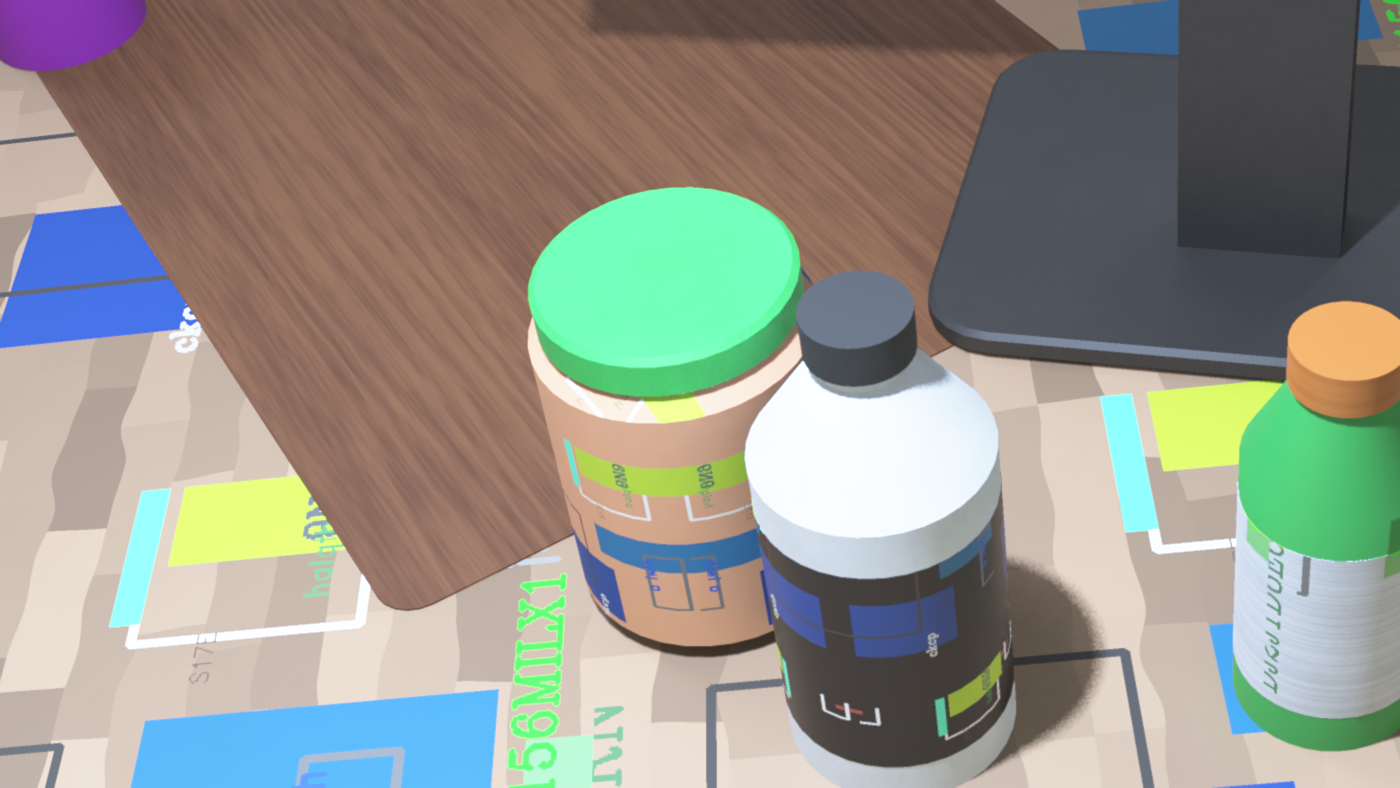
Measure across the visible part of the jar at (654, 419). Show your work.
True size ~ 13.8 cm
Edges: (631, 630), (681, 188)
Size in the image = sqrt((681 - 631)**2 + (630 - 188)**2) = 445 px
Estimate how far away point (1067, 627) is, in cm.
71.5
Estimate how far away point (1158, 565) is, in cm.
72.9
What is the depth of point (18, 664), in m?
0.76
